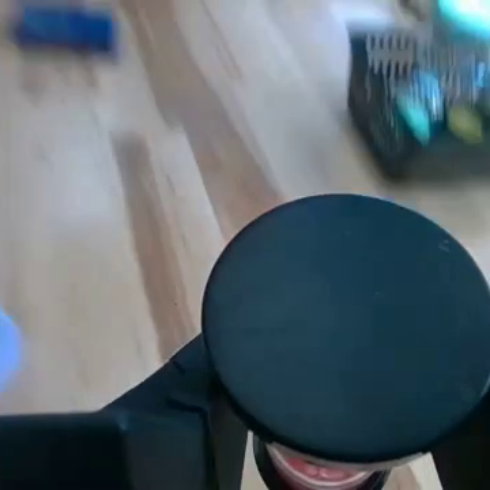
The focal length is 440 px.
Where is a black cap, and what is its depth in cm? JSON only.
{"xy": [350, 325], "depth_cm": 6.7}
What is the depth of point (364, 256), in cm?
7.3
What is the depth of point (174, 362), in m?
0.073
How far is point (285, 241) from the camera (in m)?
0.074
